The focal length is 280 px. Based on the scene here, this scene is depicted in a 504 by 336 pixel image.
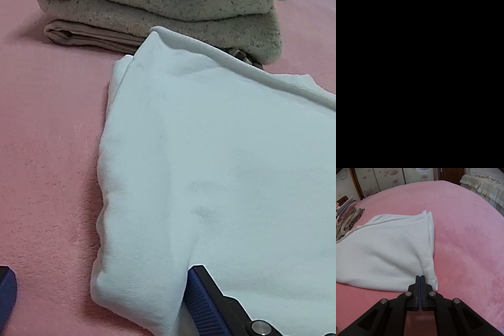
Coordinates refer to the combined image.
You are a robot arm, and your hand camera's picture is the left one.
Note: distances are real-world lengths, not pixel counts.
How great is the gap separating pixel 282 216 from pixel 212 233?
42 mm

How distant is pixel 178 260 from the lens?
101mm

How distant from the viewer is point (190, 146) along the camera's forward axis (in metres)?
0.151

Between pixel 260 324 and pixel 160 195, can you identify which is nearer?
pixel 260 324

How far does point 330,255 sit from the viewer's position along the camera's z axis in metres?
0.123

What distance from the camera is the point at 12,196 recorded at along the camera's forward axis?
0.390 ft

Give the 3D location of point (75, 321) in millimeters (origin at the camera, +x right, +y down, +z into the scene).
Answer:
(-33, 58, 90)

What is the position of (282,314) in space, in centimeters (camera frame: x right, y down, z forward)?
(5.4, 6.0, 10.2)

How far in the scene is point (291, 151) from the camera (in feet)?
0.549

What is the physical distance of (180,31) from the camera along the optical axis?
0.226 m

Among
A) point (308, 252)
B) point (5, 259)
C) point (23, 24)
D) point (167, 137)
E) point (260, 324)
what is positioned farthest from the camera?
point (23, 24)

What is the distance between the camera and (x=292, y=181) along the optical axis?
6.00 inches

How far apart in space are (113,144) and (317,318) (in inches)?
4.87

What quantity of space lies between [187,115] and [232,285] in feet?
0.326

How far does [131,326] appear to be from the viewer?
0.094 m

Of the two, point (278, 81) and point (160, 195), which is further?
point (278, 81)

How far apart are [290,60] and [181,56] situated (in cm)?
17.3
